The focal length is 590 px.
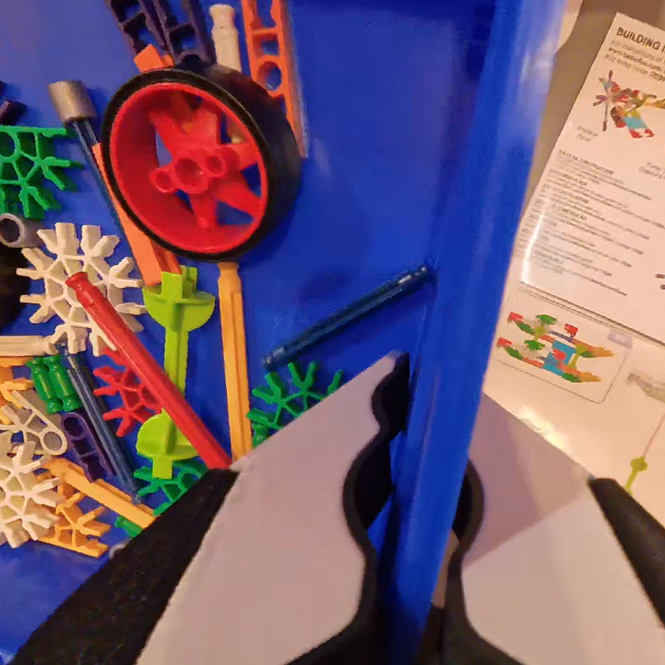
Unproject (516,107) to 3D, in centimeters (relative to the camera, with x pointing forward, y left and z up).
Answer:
(6.9, -2.2, 2.5)

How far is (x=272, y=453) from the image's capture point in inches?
3.91

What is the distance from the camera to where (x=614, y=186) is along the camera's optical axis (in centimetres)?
31.3

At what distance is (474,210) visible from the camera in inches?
2.81

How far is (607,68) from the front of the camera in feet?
1.057

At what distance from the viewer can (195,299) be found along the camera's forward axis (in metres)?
0.174

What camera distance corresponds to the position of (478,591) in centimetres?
6.9

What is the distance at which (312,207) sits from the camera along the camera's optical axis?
0.167 meters

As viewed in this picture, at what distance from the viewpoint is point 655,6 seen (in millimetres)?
317

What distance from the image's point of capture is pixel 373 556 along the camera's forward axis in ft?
0.248
